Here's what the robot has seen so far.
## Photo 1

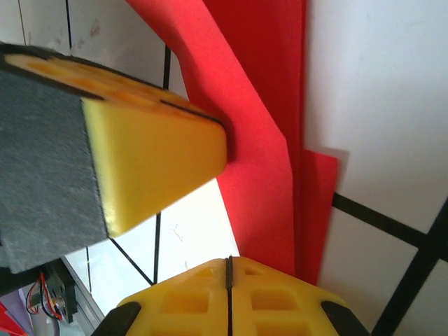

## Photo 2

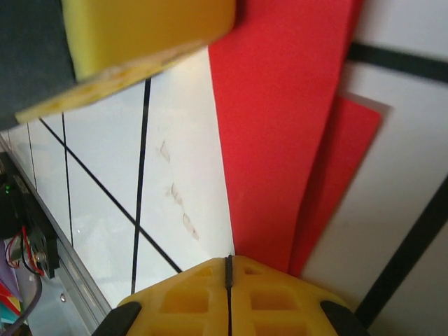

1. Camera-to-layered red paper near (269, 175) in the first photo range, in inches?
3.2
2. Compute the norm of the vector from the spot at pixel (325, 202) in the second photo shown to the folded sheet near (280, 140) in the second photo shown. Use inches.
0.8
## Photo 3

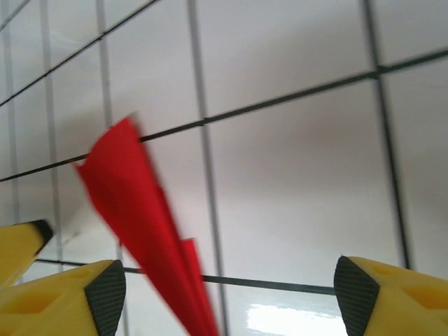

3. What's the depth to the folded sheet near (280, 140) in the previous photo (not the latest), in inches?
2.9
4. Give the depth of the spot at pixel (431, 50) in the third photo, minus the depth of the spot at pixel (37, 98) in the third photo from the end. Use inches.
2.1
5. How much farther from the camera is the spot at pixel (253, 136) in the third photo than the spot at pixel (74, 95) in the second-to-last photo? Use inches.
3.7
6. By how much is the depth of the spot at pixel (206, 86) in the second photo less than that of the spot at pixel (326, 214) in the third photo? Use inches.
2.0
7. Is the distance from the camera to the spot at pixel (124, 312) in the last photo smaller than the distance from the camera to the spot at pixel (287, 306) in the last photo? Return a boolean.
False
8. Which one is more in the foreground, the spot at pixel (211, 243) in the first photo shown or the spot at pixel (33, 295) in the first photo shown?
spot at pixel (211, 243) in the first photo shown
